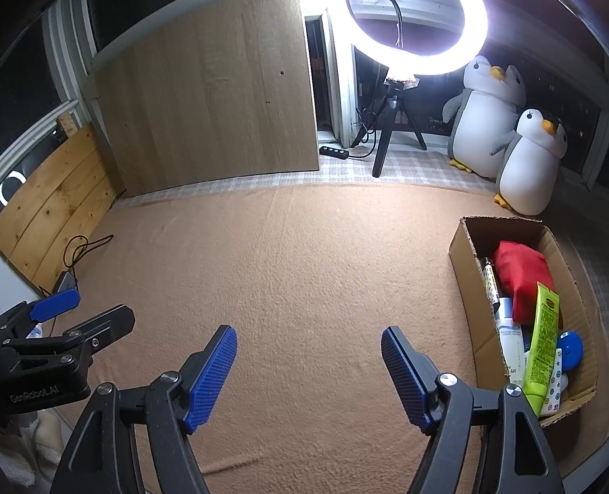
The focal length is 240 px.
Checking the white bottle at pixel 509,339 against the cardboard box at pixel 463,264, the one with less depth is the white bottle.
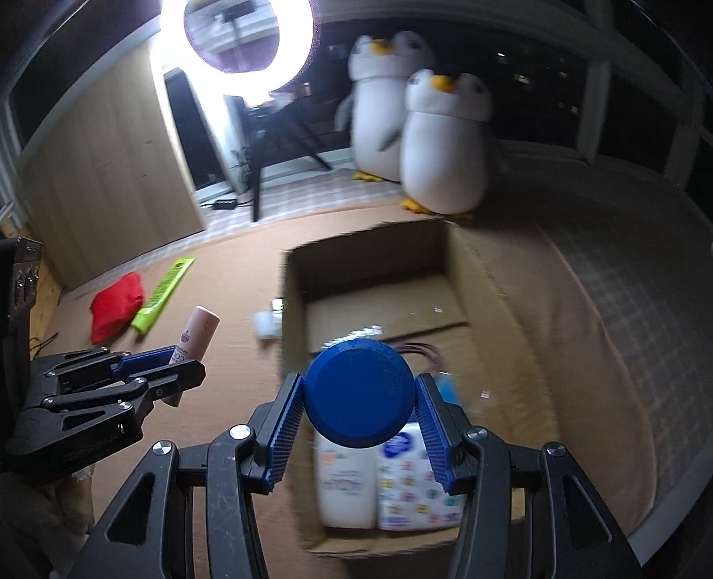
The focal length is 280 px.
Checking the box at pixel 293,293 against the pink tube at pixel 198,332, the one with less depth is the pink tube.
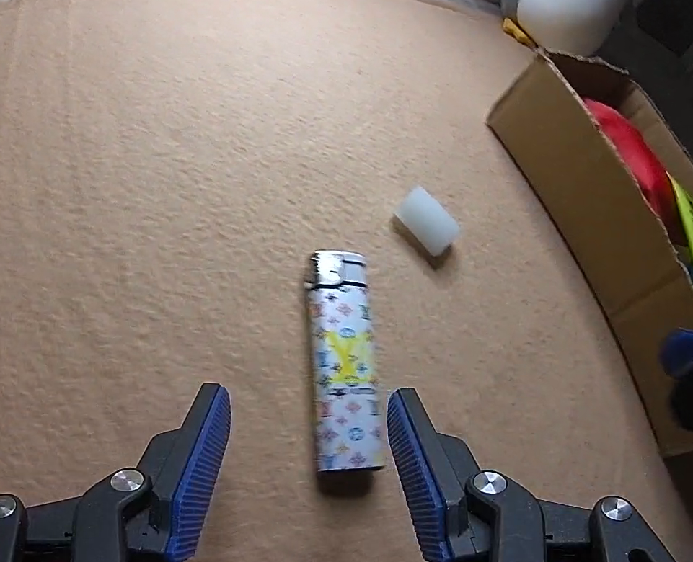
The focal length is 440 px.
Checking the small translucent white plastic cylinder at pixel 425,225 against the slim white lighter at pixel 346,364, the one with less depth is the slim white lighter.
